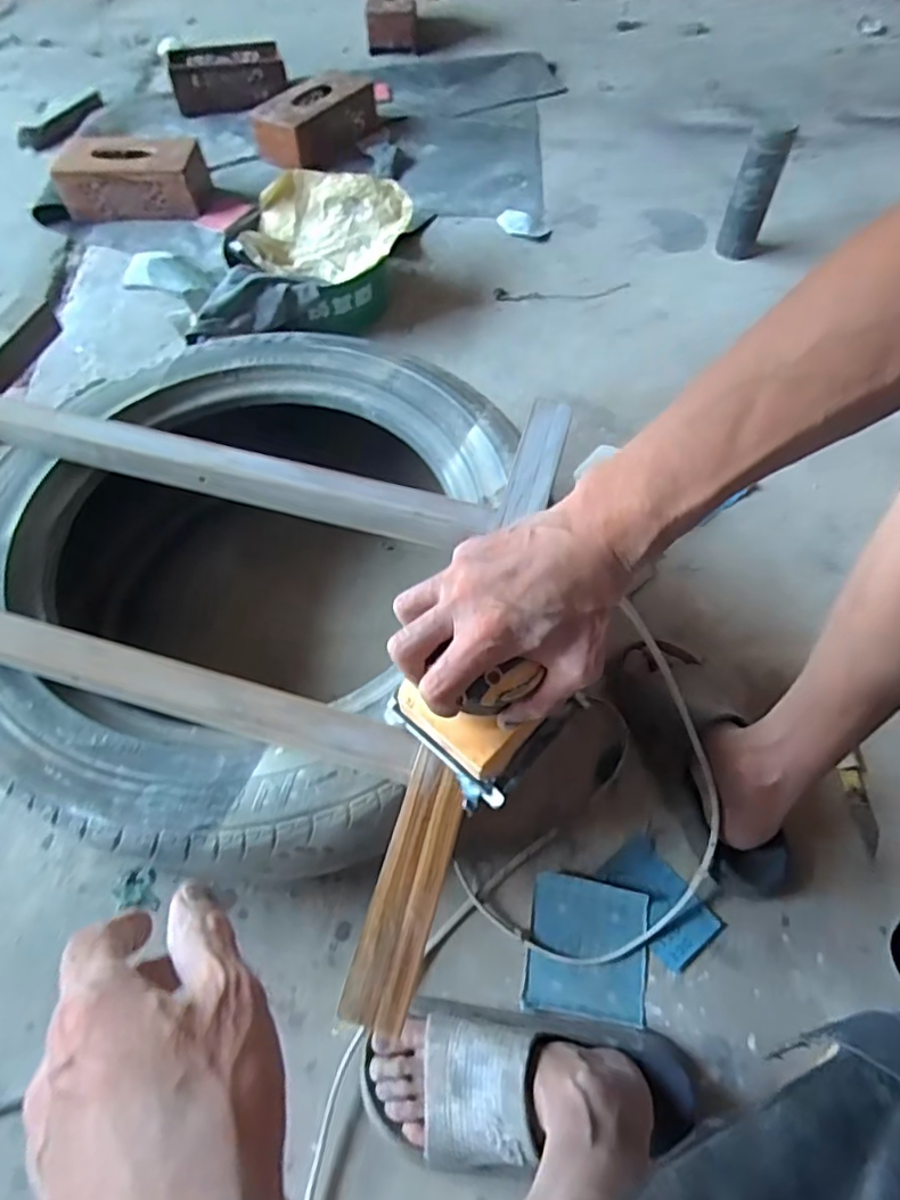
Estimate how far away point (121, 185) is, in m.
1.212
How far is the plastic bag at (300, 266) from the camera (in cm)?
105.0
